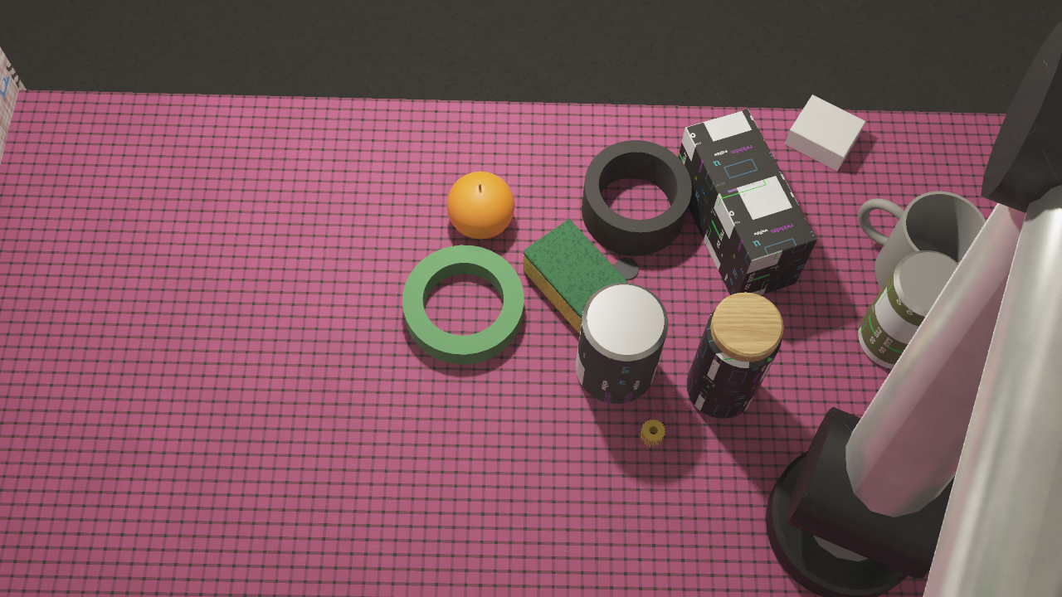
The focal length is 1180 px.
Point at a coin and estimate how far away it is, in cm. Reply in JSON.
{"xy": [627, 268], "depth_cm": 115.3}
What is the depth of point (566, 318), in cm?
112.7
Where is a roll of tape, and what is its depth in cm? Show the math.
Pixel: (643, 167)
Opposite edges: (621, 254), (649, 142)
Span in the image = sqrt((649 - 621)^2 + (254 - 142)^2) = 115 px
Real span: about 11.4 cm
Depth = focal length * real span / span in the image = 1180 * 11.4 / 115 = 117.0 cm
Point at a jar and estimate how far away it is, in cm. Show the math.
Pixel: (734, 355)
Opposite edges: (701, 338), (766, 371)
Span in the image = sqrt((766 - 701)^2 + (371 - 338)^2) = 73 px
Real span: about 6.0 cm
Depth = focal length * real span / span in the image = 1180 * 6.0 / 73 = 97.0 cm
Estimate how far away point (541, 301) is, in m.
1.138
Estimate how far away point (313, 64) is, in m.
2.141
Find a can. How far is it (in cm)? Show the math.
Pixel: (621, 342)
Opposite edges: (579, 331), (660, 355)
Span in the image = sqrt((660 - 579)^2 + (355 - 331)^2) = 84 px
Real span: about 7.1 cm
Depth = focal length * real span / span in the image = 1180 * 7.1 / 84 = 99.7 cm
